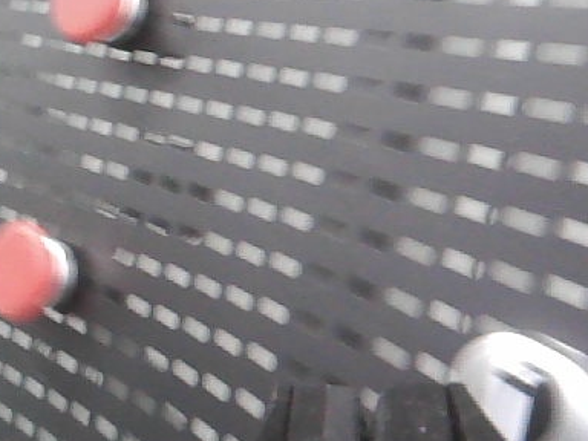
- viewer distance to the surface at (323, 322): 25.1 cm
- the surface at (247, 78)–the surface at (541, 184) distance: 12.1 cm
- depth at the surface at (323, 244): 25.5 cm
- straight-line distance the surface at (285, 184) to the surface at (34, 293): 11.6 cm
